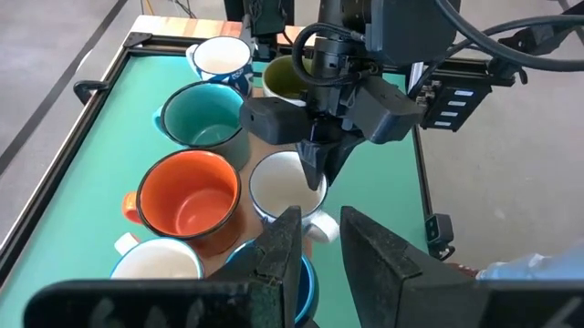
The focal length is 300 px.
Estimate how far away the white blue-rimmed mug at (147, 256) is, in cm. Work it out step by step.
Physical span ≈ 7.1 cm
Endpoints: (121, 256), (196, 256)
Apparent span = 196 - 121 = 75 px
Depth = focal length × physical span / apparent span = 300 × 7.1 / 75 = 28.4 cm
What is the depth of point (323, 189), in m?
0.32
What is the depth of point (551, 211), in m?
1.48
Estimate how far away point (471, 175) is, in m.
1.58
